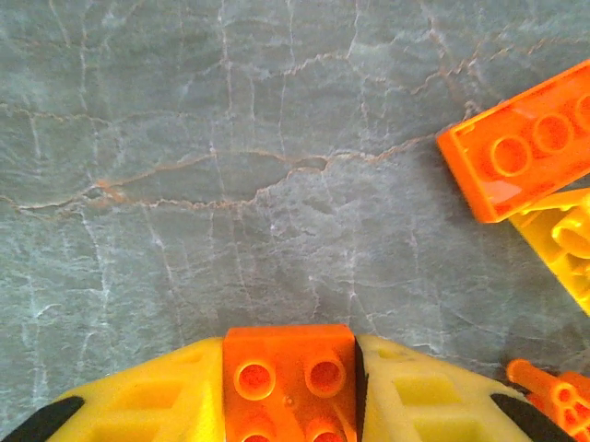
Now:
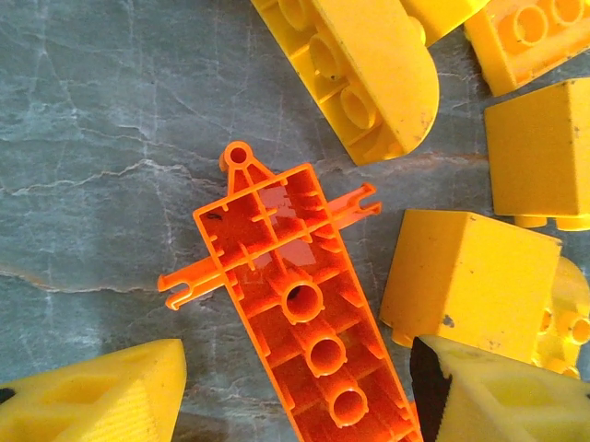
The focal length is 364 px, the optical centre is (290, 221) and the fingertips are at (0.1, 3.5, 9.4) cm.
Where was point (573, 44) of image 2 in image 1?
out of view
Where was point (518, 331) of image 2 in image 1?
out of view
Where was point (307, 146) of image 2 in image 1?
[571, 339]
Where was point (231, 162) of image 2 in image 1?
[559, 401]
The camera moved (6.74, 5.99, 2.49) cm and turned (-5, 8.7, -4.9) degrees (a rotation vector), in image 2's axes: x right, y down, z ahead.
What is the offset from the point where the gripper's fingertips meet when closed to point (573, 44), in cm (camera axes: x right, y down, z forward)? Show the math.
In image 1: out of view, so can't triangulate
Estimated depth ≈ 12.2 cm
Right of the camera = (x - centre x) * depth / focal length = (573 - 290) * 12.2 / 364 = 9.5 cm
Down from the camera = (y - centre y) * depth / focal length = (44 - 221) * 12.2 / 364 = -5.9 cm
From the fingertips = (right, down, depth) - fingertips = (9.5, -5.9, 12.2) - (0.1, 3.5, 9.4) = (9.4, -9.4, 2.8) cm
Between the fingers? no
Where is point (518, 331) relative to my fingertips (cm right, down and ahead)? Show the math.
In image 1: out of view, so can't triangulate
Estimated depth ≈ 9.8 cm
Right of the camera = (x - centre x) * depth / focal length = (518 - 290) * 9.8 / 364 = 6.1 cm
Down from the camera = (y - centre y) * depth / focal length = (331 - 221) * 9.8 / 364 = 3.0 cm
From the fingertips = (right, down, depth) - fingertips = (6.1, 3.0, 9.8) - (0.1, 3.5, 9.4) = (6.0, -0.5, 0.4) cm
Between the fingers? no
